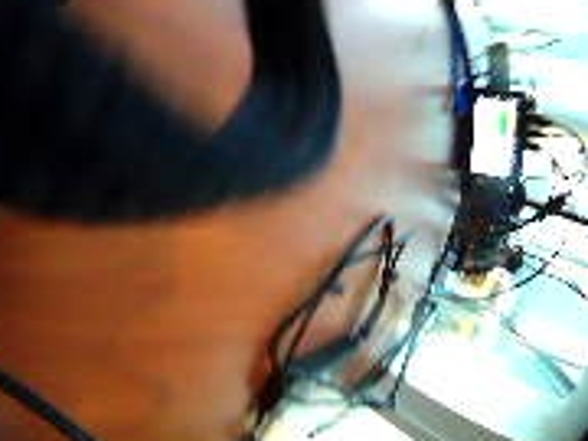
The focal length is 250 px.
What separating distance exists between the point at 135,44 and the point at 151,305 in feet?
0.34

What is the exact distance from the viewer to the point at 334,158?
0.15 m

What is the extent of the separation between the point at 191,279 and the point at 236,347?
6.0 centimetres

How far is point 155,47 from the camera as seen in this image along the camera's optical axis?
0.208 feet

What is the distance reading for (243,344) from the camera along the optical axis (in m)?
0.14

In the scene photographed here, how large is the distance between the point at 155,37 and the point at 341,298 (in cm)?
21.8

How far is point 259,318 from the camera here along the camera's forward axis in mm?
143

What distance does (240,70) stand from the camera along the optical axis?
91 mm

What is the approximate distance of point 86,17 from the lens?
0.04m

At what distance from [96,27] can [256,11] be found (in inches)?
2.86

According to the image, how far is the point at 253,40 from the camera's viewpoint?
9.1 cm

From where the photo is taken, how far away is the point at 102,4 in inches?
1.73

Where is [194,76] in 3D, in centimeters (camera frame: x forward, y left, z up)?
(7.8, 3.6, 5.5)

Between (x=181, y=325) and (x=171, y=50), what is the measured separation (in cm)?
12.0

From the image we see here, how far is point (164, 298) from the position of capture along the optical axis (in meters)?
0.10

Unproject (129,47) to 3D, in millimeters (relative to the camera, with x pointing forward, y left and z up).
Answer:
(57, 53, 58)

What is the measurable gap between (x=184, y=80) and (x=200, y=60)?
0.01 meters

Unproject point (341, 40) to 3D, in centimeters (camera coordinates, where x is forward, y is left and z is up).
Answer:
(13.3, -3.7, 11.0)
